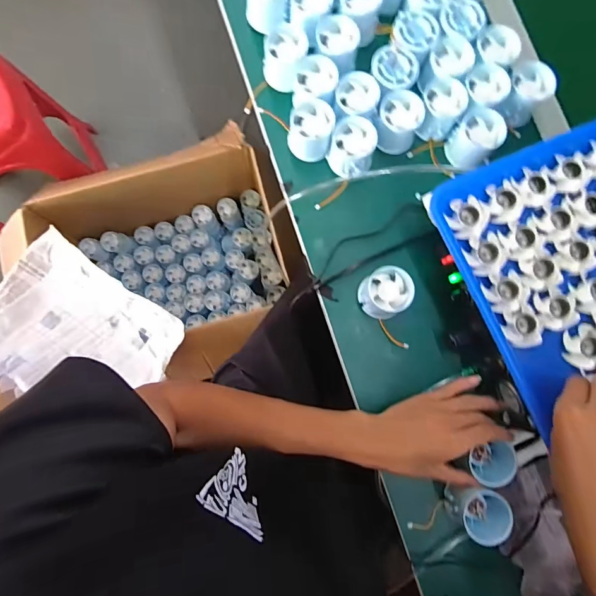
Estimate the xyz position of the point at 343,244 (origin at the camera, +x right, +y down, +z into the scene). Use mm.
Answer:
(57, -68, 484)

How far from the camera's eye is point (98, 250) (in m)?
1.012

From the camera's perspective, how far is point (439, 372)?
1.541ft

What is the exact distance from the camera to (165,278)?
1046 mm

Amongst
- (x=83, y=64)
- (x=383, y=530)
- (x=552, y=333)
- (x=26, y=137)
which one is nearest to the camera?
(x=552, y=333)

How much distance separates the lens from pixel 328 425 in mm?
404

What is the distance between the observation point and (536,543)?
44.5 centimetres

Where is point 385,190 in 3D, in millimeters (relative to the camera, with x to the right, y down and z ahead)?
(114, -141, 503)

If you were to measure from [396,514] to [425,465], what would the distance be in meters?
0.086

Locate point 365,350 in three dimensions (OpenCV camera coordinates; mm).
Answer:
(83, 65, 471)

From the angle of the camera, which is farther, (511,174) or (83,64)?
(83,64)

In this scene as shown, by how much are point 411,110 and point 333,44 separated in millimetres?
133

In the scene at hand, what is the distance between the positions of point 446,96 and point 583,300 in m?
0.289

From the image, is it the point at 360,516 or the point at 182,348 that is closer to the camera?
the point at 360,516

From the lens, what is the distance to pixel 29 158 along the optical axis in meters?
0.872

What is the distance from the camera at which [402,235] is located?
1.602 ft

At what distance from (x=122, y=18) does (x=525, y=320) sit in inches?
81.79

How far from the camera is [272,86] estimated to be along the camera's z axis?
503 millimetres

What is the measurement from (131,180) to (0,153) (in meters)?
0.277

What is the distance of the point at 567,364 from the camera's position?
0.401 metres

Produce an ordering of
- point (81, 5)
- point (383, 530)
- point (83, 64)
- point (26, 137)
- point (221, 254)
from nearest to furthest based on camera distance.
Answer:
point (383, 530), point (26, 137), point (221, 254), point (81, 5), point (83, 64)

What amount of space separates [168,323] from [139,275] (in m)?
0.374

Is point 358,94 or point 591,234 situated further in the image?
point 358,94
